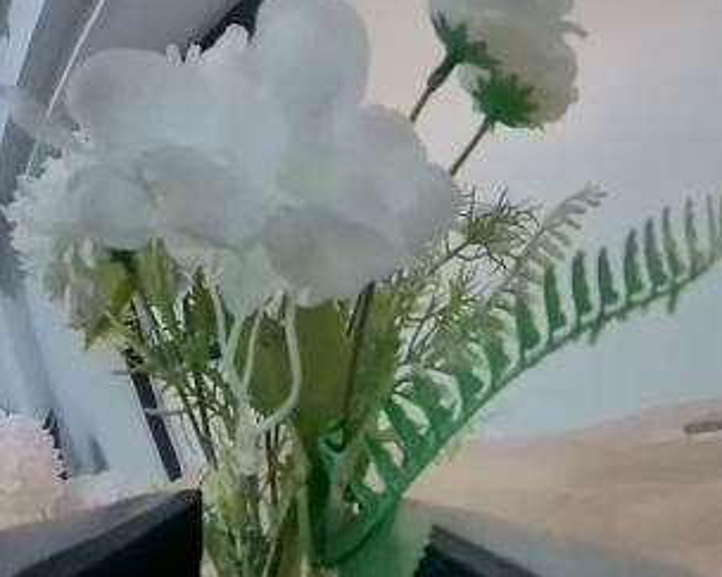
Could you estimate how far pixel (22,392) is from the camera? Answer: 134.7 centimetres
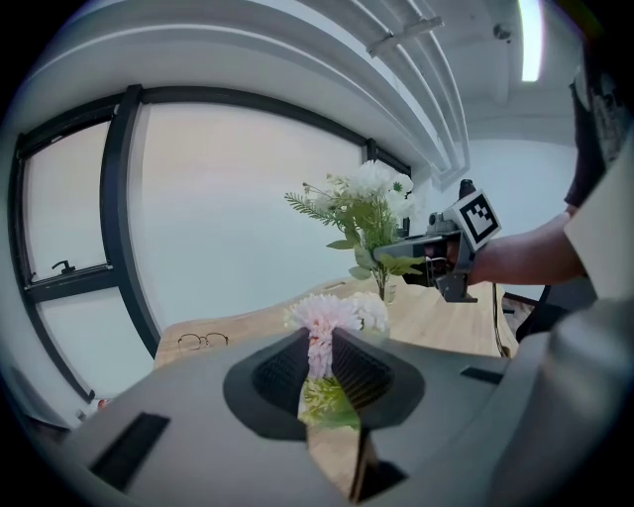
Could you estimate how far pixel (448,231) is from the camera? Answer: 18.4 centimetres
